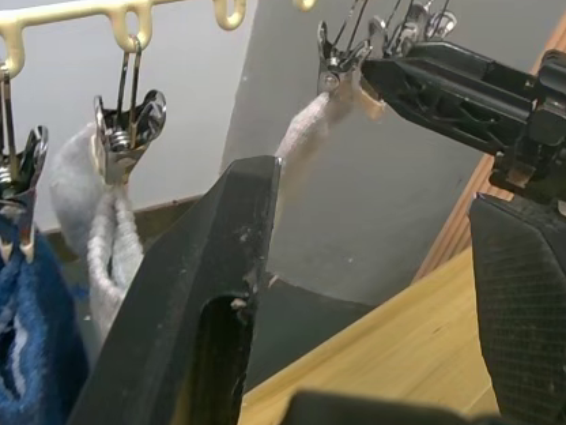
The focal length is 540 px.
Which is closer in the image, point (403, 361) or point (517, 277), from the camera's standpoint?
point (517, 277)

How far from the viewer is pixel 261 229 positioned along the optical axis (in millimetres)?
76

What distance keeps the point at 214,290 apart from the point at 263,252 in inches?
0.41

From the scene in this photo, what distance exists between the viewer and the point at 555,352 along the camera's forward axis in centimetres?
6.8

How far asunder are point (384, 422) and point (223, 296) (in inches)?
1.05

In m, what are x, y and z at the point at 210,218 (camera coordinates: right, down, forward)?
(-0.010, 0.001, 0.078)

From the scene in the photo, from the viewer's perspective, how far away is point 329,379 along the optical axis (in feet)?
1.39

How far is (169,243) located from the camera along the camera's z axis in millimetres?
76

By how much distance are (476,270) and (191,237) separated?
0.05 m

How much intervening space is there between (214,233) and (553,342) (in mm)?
47

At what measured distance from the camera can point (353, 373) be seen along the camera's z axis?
1.401 feet

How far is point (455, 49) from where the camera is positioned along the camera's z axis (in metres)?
0.21

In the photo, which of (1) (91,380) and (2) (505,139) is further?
(2) (505,139)

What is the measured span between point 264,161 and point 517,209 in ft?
0.15

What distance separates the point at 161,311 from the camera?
66 mm

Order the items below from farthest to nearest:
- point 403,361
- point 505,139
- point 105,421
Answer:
1. point 403,361
2. point 505,139
3. point 105,421

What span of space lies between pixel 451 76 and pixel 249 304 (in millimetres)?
167

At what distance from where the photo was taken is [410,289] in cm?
51.5

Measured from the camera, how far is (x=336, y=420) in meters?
0.05

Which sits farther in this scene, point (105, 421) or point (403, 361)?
point (403, 361)

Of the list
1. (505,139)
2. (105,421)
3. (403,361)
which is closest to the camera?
(105,421)

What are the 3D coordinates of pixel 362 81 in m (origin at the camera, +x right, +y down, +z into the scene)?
(0.034, -0.055, 0.223)

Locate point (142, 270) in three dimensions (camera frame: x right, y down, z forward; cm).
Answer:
(-1.8, 0.7, 7.3)
